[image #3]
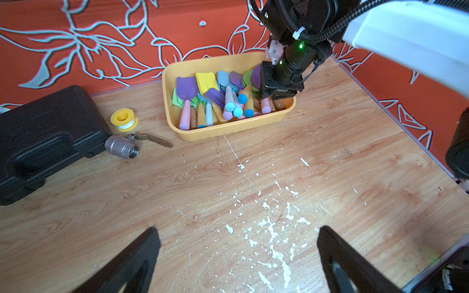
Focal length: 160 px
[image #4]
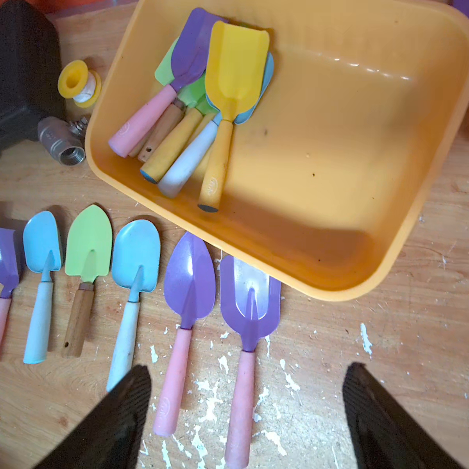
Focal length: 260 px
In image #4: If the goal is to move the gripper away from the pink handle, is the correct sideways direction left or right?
right
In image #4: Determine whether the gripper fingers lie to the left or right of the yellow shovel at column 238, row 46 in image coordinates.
right
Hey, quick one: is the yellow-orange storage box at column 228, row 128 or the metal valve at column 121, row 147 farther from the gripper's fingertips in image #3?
metal valve
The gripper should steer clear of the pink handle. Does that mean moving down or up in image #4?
down
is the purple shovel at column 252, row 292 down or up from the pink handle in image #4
down
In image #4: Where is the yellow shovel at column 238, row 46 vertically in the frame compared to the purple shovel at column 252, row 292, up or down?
up
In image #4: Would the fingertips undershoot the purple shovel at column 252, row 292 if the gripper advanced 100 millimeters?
Yes
